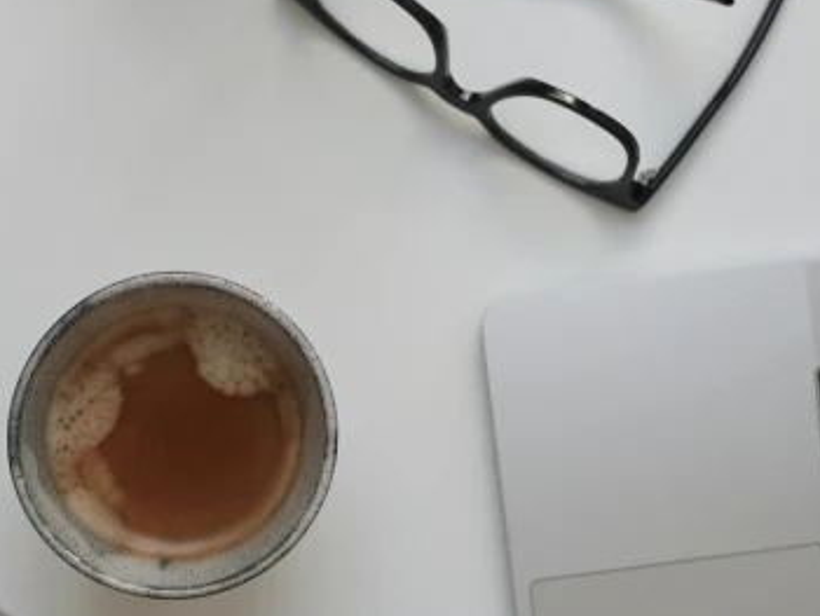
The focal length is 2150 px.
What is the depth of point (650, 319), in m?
0.681
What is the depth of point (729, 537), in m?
0.679
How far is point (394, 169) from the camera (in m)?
0.692
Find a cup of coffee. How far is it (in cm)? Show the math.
Pixel: (172, 436)
Opposite edges: (15, 488), (329, 382)
Size in the image = sqrt((329 - 15)^2 + (488 - 382)^2) = 331 px
Physical size ≈ 10.3 cm
Distance = focal length * physical size / size in the image = 2150 * 10.3 / 331 = 66.9 cm
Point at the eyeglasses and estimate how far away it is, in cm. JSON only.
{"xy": [521, 101], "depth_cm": 69.3}
